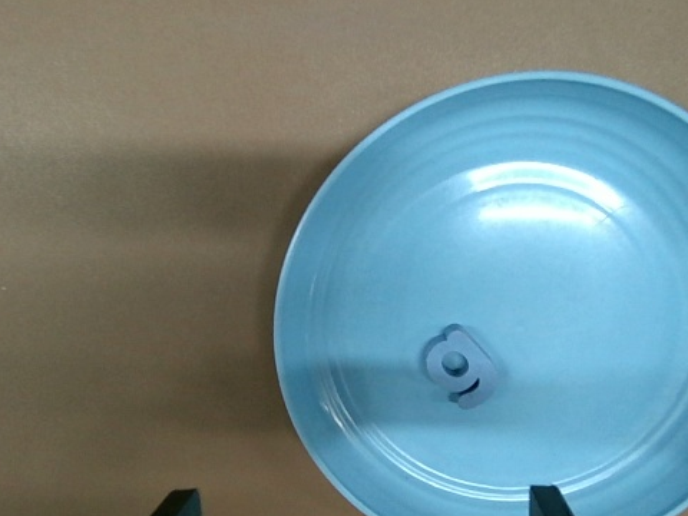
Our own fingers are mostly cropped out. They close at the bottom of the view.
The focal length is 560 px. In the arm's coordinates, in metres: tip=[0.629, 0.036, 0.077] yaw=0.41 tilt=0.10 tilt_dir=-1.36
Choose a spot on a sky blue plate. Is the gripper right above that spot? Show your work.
Sky blue plate: pixel (561, 217)
Where the gripper would land: (379, 395)
Error right in the picture ≈ 0.074 m
Error up in the picture ≈ 0.075 m
Picture right, in the arm's axes = (cos(yaw), sin(yaw)) = (cos(0.41), sin(0.41)) = (0.917, 0.399)
Picture up, in the arm's axes = (-sin(yaw), cos(yaw)) = (-0.399, 0.917)
Move = error right · picture right + error up · picture up = 0.074 · (0.917, 0.399) + 0.075 · (-0.399, 0.917) = (0.038, 0.098) m
Target = tip + move = (0.629, 0.036) + (0.038, 0.098) = (0.667, 0.134) m
Distance to move = √(0.038² + 0.098²) = 0.105 m
Lined up (within 0.02 m)? 0.105 ≥ 0.02, so no
